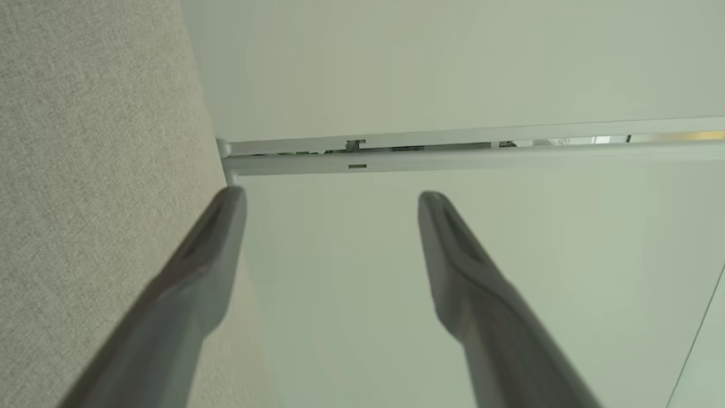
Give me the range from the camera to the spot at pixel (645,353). 106.2 cm.
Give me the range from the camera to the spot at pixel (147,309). 7.0 cm.
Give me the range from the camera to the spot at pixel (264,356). 57.5 cm.
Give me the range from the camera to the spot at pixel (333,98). 77.0 cm.
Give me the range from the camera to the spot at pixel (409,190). 86.9 cm.
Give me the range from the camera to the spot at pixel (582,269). 95.1 cm.
